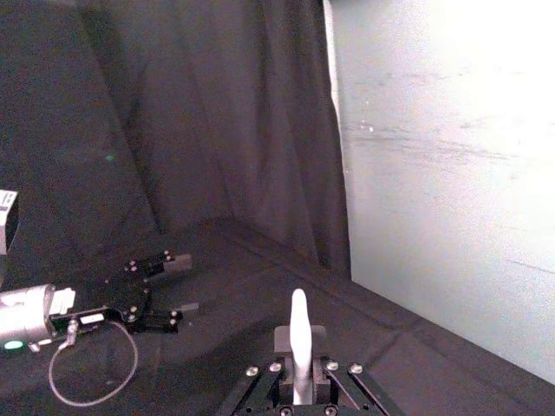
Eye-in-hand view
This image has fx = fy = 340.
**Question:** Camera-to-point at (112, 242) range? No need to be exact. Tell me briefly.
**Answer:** It's roughly 80 centimetres from the lens.

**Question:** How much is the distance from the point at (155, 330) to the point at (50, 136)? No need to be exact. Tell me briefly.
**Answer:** 54 centimetres or so.

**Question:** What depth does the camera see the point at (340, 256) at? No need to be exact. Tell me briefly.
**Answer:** 97 centimetres from the camera.

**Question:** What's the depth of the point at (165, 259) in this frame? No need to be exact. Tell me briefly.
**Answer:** Depth: 43 centimetres.

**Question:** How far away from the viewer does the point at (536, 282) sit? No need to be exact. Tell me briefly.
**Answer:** Approximately 61 centimetres.

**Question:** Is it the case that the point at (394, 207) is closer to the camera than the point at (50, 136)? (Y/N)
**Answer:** N.

